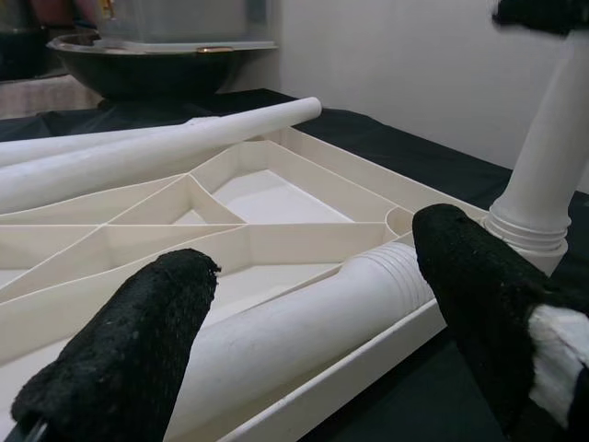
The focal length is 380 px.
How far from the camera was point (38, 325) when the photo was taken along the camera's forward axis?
0.20 m

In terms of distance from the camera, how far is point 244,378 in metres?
0.15

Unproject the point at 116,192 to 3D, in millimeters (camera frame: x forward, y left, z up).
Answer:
(305, 151, 25)

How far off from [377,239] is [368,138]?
306mm

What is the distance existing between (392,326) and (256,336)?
0.07 metres

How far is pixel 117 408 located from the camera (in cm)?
5.7

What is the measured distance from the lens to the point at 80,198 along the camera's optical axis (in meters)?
0.29

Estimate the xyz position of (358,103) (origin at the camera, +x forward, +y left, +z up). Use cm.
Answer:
(65.4, -10.0, 20.9)

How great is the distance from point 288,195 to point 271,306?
0.694ft

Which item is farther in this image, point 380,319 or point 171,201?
point 171,201

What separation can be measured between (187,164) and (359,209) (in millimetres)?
177

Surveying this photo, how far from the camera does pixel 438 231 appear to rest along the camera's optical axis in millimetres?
90

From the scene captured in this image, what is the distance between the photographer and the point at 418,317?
0.20 meters

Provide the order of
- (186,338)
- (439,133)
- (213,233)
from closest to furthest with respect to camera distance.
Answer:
(186,338), (213,233), (439,133)

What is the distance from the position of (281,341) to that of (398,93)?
52.0cm

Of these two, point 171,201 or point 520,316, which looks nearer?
point 520,316

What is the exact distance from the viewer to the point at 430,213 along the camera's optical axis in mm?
99

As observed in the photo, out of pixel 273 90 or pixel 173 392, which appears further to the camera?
pixel 273 90

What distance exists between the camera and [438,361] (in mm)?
205

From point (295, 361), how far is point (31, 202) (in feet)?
0.79

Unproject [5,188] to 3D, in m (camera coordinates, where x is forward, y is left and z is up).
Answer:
(0.267, 0.211, 0.026)

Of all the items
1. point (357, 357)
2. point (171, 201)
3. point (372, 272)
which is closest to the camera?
point (357, 357)

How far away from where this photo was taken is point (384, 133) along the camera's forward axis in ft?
1.89
